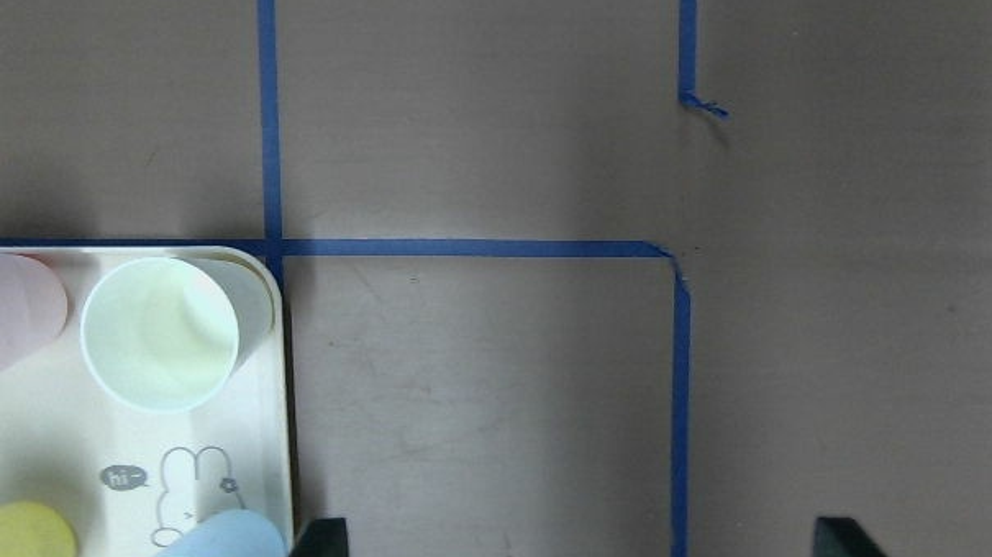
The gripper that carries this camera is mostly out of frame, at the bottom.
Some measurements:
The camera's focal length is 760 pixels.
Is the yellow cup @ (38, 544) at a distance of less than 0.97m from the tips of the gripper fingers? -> Yep
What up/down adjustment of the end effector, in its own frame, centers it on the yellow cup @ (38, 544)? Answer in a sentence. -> For the arm to point straight at the yellow cup @ (38, 544), its up/down shift in the tool frame is 13.4cm down.
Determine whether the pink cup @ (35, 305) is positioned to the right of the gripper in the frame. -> Nope
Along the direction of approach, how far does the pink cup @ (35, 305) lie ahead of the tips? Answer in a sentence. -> The approach-axis offset between the TCP and the pink cup @ (35, 305) is 25.6cm.
